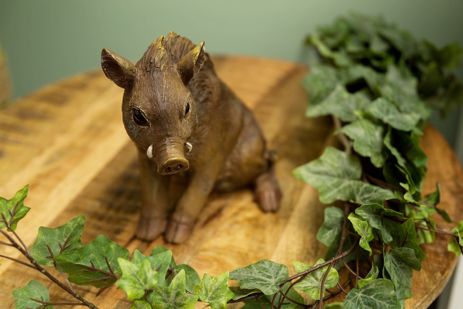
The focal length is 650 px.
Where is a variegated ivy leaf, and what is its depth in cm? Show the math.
Location: (340, 179)
Opposite edges: (300, 166), (393, 197)
Size in the image = sqrt((393 - 300)^2 + (197 - 166)^2) = 98 px
Real size ≈ 7.1 cm
Distance from the camera = focal length * real size / size in the image = 650 * 7.1 / 98 = 47.1 cm
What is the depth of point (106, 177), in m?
0.550
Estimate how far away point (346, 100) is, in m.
0.537
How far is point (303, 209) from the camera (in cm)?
52.3
